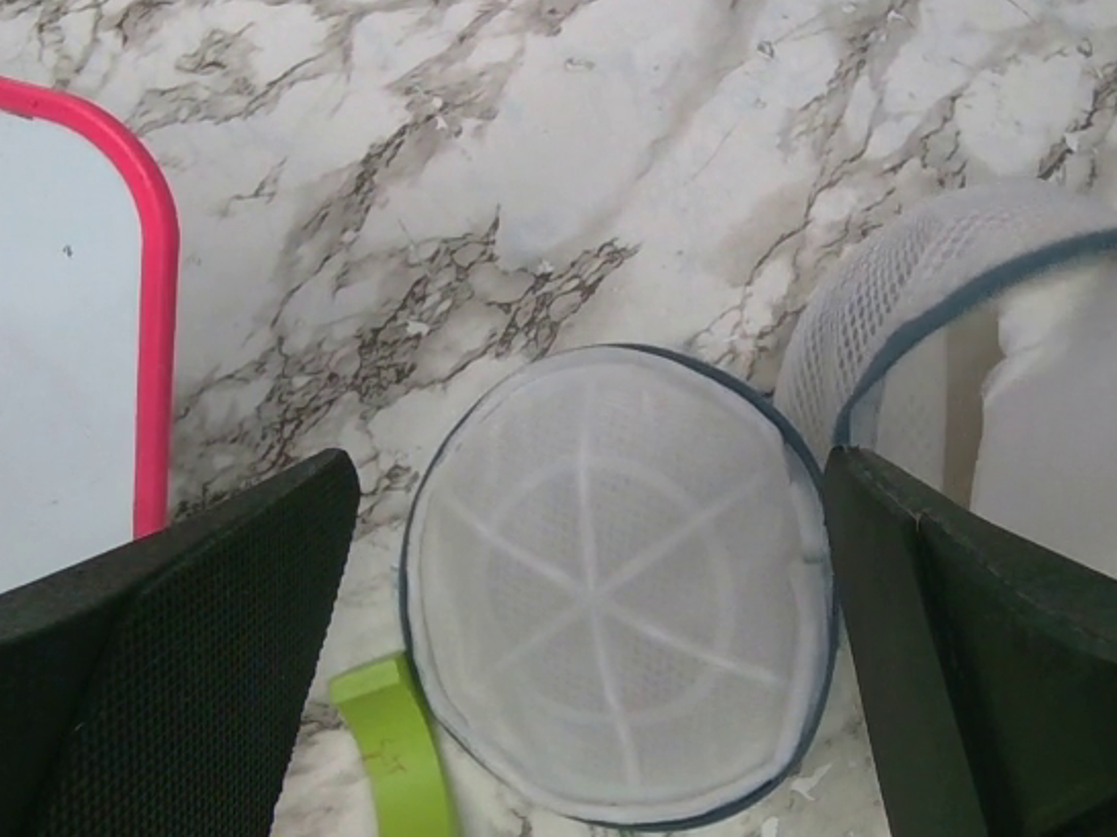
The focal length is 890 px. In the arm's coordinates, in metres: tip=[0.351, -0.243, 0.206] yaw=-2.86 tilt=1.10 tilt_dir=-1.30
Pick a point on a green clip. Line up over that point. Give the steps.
Green clip: at (373, 692)
Spot straight below the gripper: (598, 519)
Gap right in the image ~ -0.078 m
Gap up in the image ~ -0.060 m
Image right, in the arm's axes = (cos(yaw), sin(yaw)) = (cos(-2.86), sin(-2.86)) = (-0.961, -0.278)
Image up, in the arm's axes = (-sin(yaw), cos(yaw)) = (0.278, -0.961)
Move = gap right * image right + gap up * image up = -0.078 * (-0.961, -0.278) + (-0.060) * (0.278, -0.961) = (0.058, 0.079) m
Goal = tip + move = (0.351, -0.243) + (0.058, 0.079) = (0.409, -0.164) m
Length of the move = sqrt(0.058**2 + 0.079**2) = 0.098 m
Lined up already (within 0.02 m)? 0.098 >= 0.02, so no
